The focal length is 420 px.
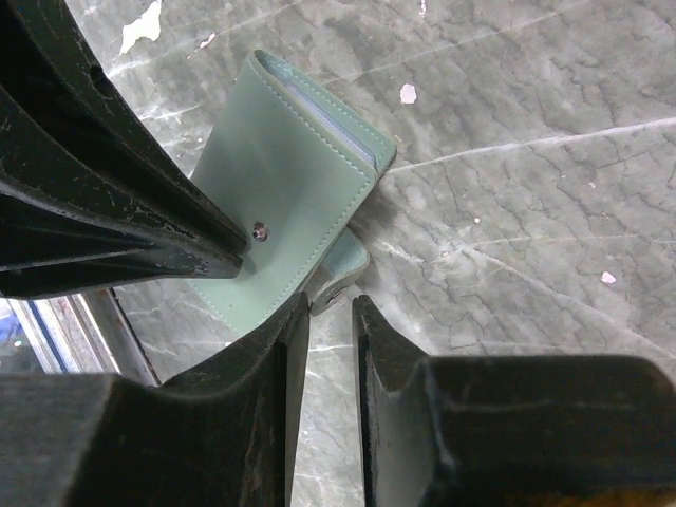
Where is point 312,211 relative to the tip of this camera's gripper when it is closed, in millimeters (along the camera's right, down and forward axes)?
(-10, -32, 10)

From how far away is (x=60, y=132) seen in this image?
0.118 metres

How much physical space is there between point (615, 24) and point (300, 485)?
248mm

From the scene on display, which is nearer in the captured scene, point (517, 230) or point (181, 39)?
point (517, 230)

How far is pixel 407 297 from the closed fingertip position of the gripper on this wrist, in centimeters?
4.0

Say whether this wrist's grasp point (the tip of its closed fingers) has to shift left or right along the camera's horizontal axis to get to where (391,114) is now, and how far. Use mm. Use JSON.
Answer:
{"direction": "right", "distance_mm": 21}

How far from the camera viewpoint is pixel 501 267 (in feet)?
0.515

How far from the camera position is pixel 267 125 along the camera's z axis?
0.537 feet

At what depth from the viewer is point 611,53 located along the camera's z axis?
12.9 centimetres

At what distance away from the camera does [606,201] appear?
138mm

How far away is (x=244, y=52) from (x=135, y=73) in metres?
0.075

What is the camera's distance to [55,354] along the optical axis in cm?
31.4

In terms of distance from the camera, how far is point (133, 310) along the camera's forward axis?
26.3cm

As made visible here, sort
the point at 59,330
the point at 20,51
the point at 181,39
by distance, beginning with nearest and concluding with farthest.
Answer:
the point at 20,51
the point at 181,39
the point at 59,330

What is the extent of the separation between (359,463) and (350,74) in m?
0.181

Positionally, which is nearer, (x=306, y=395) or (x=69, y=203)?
(x=69, y=203)

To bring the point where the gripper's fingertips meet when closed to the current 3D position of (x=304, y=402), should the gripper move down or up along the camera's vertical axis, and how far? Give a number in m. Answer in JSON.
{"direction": "down", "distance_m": 0.062}

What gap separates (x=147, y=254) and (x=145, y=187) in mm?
26

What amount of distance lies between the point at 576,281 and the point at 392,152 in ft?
0.273

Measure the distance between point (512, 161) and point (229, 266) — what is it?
11.3 cm

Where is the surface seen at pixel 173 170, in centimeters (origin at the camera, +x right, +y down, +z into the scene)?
(-5.9, -2.7, 14.2)

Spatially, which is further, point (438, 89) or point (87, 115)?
point (438, 89)

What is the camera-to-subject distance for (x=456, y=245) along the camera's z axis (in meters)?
0.163

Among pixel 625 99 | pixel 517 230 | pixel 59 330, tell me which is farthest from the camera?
pixel 59 330

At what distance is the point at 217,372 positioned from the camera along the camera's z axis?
0.265ft

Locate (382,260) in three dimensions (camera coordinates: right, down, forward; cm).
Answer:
(1.6, 0.4, 17.8)

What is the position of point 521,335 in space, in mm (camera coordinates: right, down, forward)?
(67, 33, 158)
